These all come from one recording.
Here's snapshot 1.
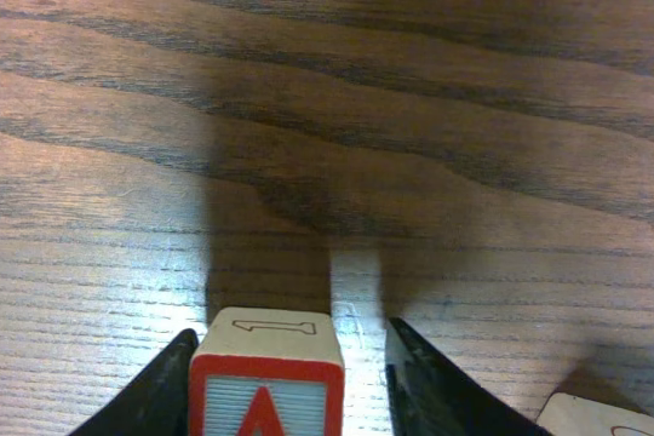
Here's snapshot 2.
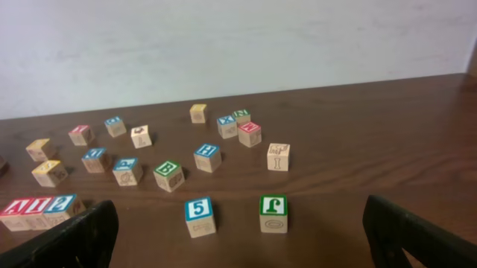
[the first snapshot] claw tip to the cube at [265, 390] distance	18 millimeters
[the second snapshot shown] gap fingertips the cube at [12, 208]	362 millimeters
